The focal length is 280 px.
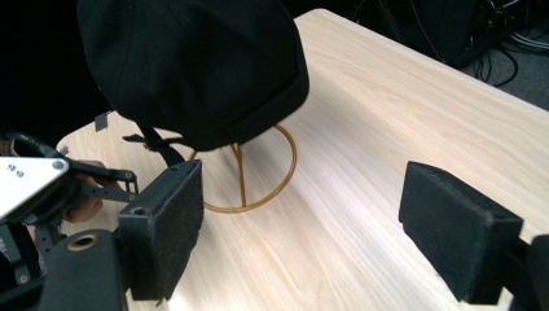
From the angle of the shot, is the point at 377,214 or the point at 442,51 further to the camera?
the point at 442,51

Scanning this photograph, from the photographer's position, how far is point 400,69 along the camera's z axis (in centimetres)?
43.7

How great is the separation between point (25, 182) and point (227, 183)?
20.5 cm

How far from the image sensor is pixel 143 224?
63mm

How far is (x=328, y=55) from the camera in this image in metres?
0.50

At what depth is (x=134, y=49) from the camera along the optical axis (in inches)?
8.01

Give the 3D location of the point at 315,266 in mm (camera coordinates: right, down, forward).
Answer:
(42, 113, 286)

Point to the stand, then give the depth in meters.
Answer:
(259, 175), 0.370 meters

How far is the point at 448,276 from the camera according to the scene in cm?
7.6

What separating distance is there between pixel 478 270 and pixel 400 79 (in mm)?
408

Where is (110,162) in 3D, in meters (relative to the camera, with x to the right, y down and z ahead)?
(-0.263, 0.012, 0.450)

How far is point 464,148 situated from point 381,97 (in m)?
0.13

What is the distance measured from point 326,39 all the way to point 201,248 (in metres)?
0.43

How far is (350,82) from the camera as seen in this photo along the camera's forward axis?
1.457ft

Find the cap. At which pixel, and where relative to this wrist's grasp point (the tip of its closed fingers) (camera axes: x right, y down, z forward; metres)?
(196, 66), offset (-0.065, -0.070, 0.090)

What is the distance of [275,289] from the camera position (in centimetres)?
28.1

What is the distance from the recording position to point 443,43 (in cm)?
127.7

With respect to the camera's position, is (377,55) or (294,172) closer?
(294,172)

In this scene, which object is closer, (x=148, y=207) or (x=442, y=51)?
(x=148, y=207)
